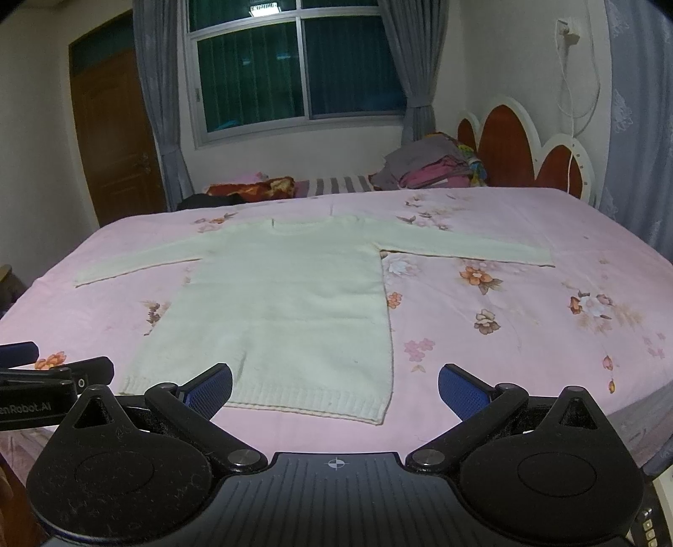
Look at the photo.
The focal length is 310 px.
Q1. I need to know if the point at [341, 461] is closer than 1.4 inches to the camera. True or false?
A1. false

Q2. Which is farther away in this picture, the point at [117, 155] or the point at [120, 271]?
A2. the point at [117, 155]

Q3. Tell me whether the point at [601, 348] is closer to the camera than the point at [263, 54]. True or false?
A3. true

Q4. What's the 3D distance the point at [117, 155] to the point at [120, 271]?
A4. 84.0 inches

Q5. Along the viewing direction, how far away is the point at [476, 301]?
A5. 17.7 inches

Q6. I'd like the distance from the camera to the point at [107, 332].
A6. 17.2 inches

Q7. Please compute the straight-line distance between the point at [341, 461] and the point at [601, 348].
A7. 18.5 inches

